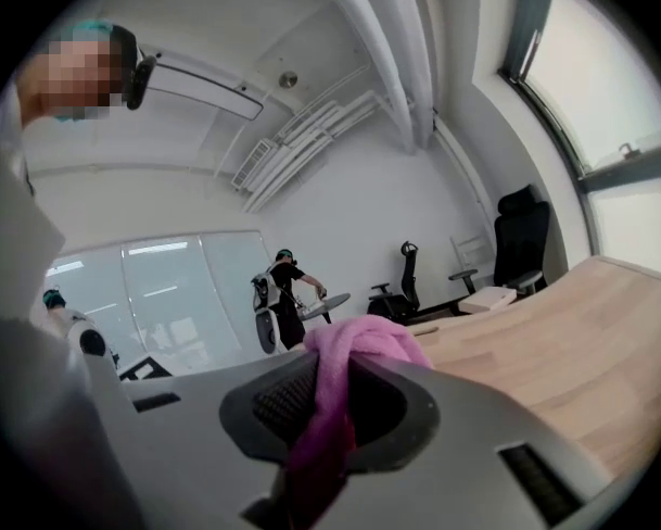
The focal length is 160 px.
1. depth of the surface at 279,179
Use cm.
About 235.3 cm.
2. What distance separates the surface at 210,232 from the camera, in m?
About 2.177 m.
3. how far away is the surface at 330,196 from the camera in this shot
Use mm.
About 2374 mm.
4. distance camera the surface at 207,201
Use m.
About 2.266 m.
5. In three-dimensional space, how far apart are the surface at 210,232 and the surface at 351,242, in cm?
About 215.2 cm.
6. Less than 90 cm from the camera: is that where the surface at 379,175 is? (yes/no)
No.
